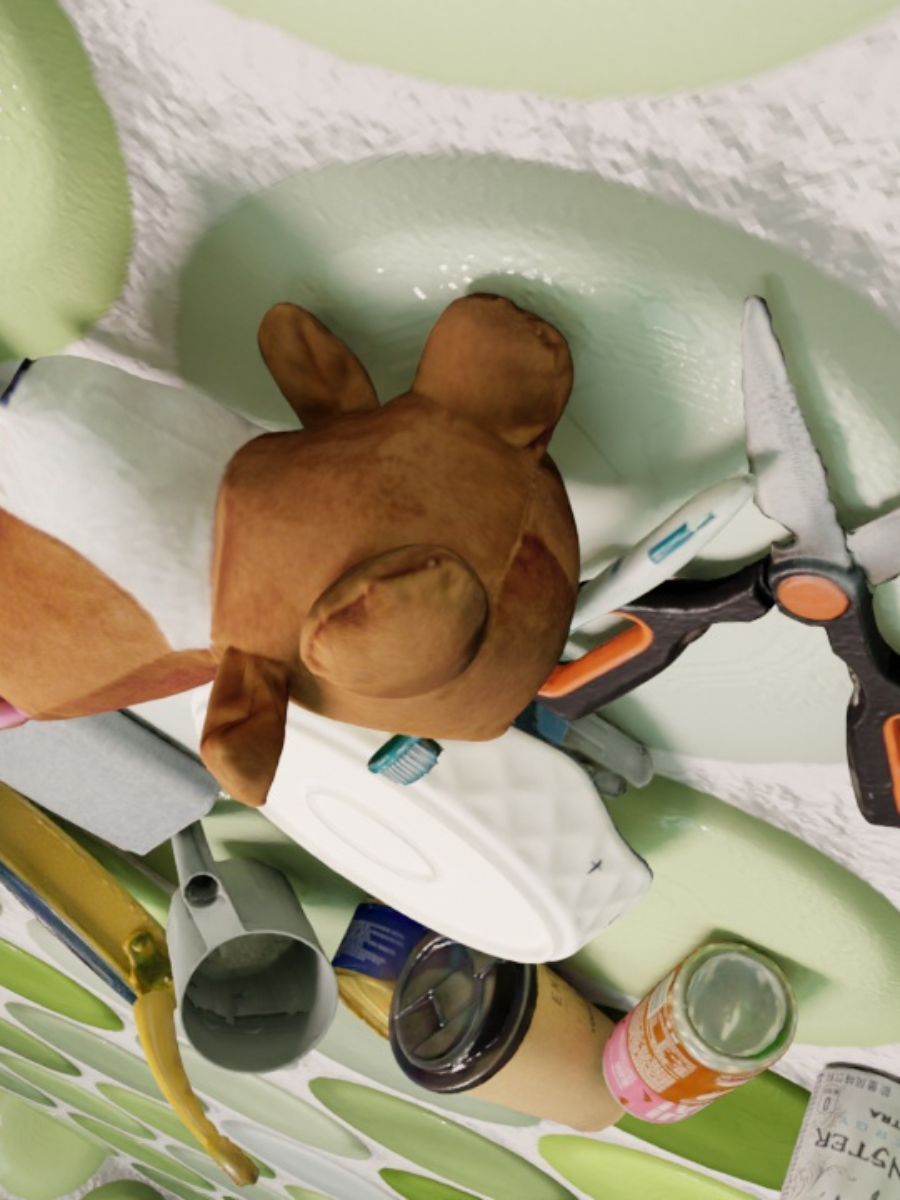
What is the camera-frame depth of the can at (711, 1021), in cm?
72.3
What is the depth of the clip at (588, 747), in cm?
55.8
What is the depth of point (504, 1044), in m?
0.757
